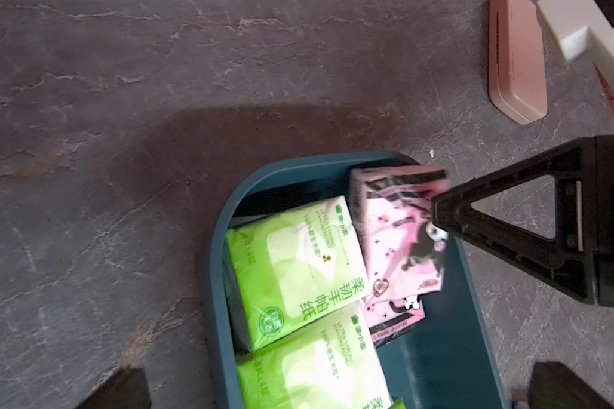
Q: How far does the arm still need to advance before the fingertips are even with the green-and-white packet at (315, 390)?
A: 0.060 metres
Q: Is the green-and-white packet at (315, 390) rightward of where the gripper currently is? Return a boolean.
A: false
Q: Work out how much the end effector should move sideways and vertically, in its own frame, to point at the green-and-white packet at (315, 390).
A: 0.012 metres to the left, 0.089 metres down
